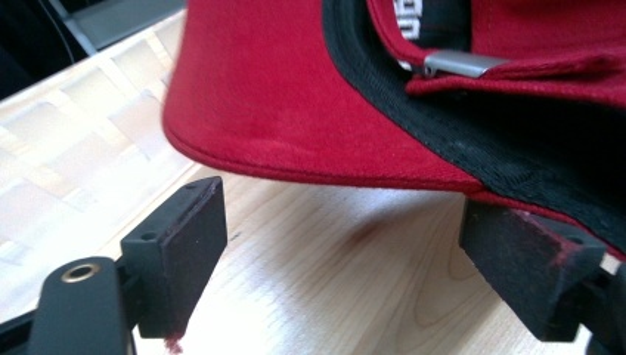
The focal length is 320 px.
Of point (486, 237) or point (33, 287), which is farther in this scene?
point (33, 287)

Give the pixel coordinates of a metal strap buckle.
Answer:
(456,64)

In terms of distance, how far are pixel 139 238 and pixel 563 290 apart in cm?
8.7

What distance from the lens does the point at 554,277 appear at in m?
0.07

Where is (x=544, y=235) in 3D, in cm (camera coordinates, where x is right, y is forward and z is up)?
(4.9, 6.8, -1.2)

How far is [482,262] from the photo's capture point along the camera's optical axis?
0.291 feet

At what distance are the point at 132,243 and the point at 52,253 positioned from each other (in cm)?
18.5

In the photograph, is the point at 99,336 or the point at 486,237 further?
the point at 486,237

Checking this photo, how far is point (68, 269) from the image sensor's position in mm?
61

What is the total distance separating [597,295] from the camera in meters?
0.06

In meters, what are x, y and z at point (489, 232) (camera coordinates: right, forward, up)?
(0.047, 0.085, -0.015)

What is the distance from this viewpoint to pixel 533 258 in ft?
0.23

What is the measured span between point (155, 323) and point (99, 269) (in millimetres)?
18

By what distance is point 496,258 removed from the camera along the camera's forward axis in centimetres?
8.3

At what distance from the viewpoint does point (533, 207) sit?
7.8 centimetres

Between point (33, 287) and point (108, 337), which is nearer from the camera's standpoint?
point (108, 337)

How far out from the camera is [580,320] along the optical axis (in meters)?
0.07
